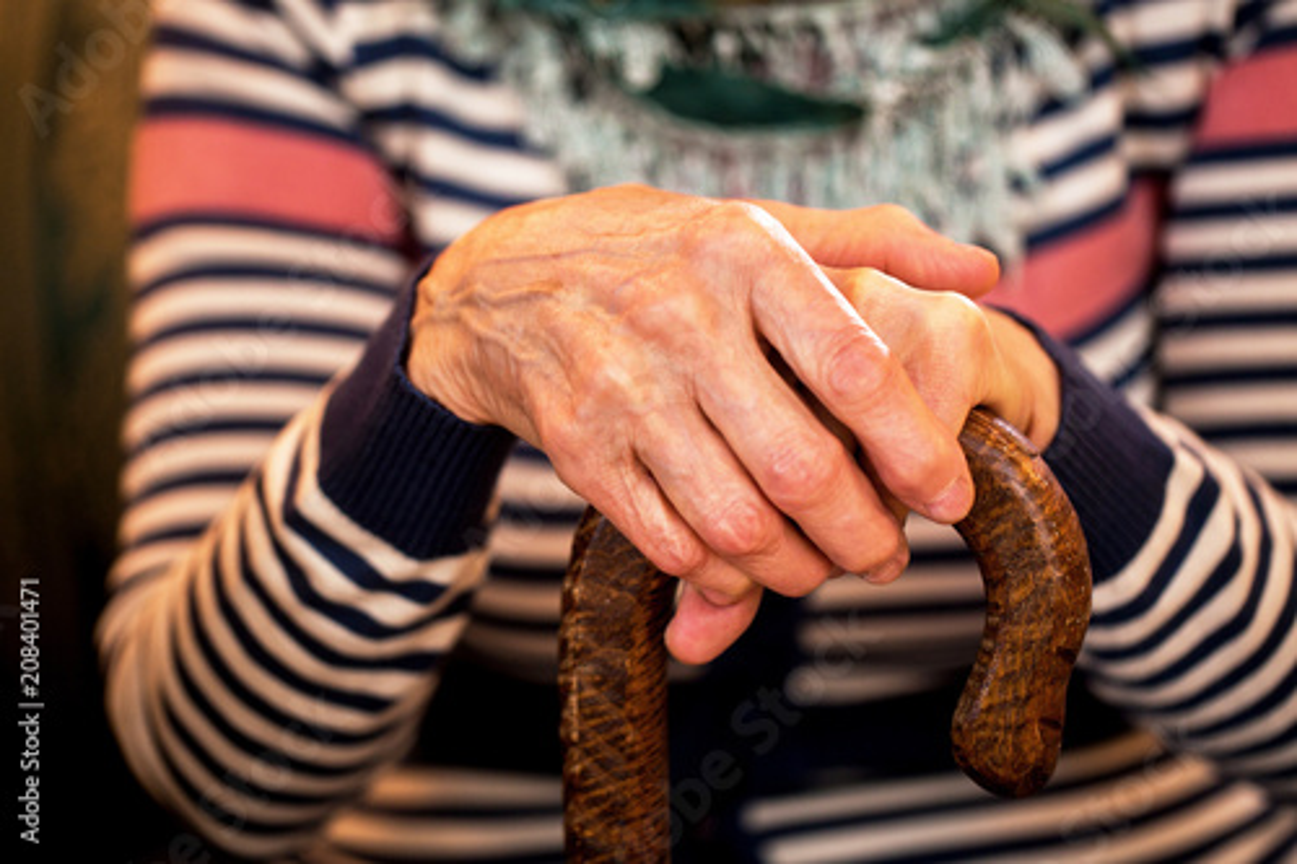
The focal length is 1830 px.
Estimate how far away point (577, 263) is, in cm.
44.2
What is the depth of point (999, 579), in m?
0.416
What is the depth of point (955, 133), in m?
0.617
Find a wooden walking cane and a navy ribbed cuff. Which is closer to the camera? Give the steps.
Wooden walking cane: at (987, 707), depth ~ 41.3 cm
Navy ribbed cuff: at (405, 452), depth ~ 48.1 cm
Depths: 41.3 < 48.1
Closer to the camera: wooden walking cane
